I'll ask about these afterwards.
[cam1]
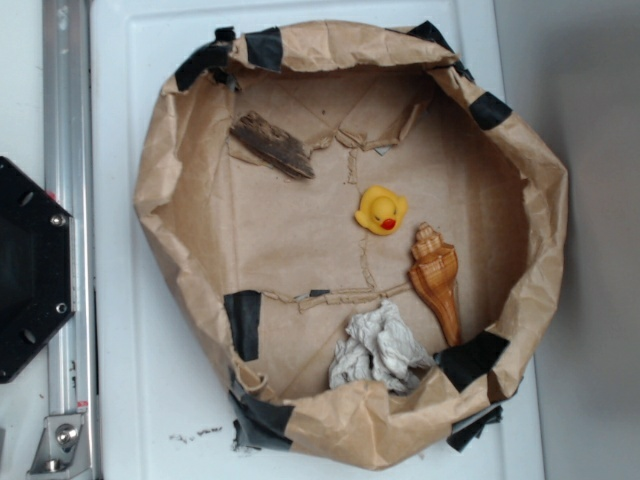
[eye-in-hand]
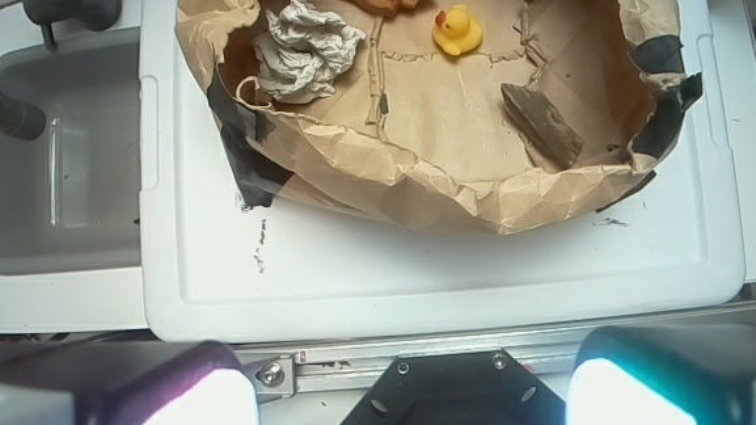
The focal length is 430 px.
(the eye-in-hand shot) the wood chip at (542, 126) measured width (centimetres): 2.5
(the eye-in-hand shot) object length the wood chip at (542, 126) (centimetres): 6.7
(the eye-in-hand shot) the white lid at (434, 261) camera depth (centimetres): 29.9
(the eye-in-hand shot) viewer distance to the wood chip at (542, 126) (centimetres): 27.3
